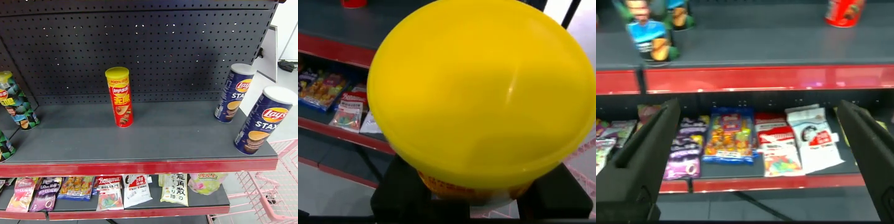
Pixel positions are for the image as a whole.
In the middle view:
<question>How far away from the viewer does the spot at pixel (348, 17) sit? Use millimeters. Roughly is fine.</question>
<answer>Approx. 511 millimetres.</answer>
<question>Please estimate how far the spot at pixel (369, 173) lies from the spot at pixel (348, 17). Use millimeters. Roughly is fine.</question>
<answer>Approx. 830 millimetres.</answer>
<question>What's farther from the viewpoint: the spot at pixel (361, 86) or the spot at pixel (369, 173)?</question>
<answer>The spot at pixel (369, 173).</answer>
